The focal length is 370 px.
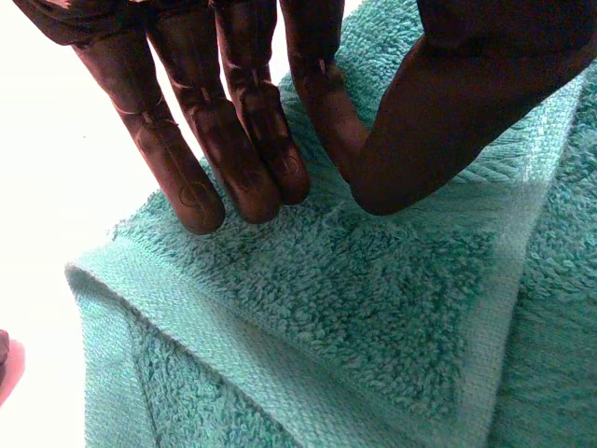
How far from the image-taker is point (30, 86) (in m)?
0.46

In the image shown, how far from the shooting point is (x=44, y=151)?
48.1 centimetres

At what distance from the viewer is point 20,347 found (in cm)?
22.7

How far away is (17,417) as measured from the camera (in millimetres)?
177

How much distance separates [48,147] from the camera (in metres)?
0.48

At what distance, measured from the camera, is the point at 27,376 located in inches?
7.94

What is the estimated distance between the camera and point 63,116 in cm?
48.9
